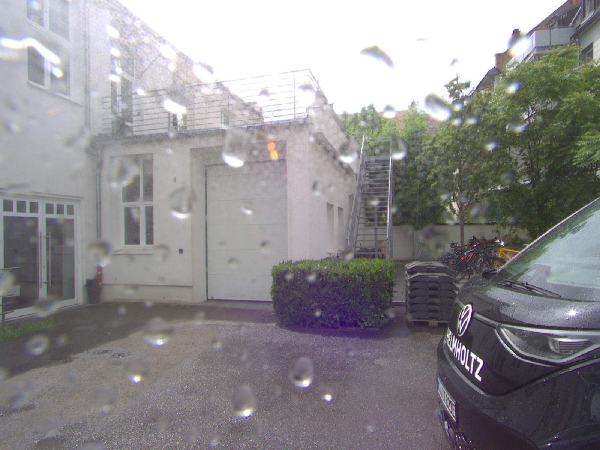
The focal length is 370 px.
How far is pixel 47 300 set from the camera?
8.42 m

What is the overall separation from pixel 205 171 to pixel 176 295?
3.10m

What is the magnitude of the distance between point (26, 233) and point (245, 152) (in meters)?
6.74

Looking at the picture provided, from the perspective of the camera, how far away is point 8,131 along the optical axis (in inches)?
299

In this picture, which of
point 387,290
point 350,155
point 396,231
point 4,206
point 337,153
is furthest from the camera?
point 396,231

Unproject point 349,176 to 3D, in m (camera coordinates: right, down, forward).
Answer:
(1.85, -1.72, 13.70)

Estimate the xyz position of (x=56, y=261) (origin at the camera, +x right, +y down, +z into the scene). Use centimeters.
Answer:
(-656, 94, 997)

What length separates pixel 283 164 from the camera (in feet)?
29.8

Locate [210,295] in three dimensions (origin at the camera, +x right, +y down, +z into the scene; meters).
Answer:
(-2.31, 1.76, 9.52)

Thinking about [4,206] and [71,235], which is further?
[71,235]

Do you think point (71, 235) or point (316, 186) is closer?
point (316, 186)

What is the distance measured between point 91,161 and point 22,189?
1.97 metres

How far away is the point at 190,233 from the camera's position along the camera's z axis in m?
8.92

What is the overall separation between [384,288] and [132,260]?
21.6 ft

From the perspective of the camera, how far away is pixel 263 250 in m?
9.15

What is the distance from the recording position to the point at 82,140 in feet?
30.6

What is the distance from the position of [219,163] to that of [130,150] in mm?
2291

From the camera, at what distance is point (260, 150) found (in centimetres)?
913

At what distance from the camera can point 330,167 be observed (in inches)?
404

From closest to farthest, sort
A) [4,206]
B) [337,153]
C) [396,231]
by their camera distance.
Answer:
[4,206] → [337,153] → [396,231]

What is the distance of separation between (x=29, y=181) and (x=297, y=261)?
605 centimetres

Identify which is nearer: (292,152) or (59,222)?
(292,152)

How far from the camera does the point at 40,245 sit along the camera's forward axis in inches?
327
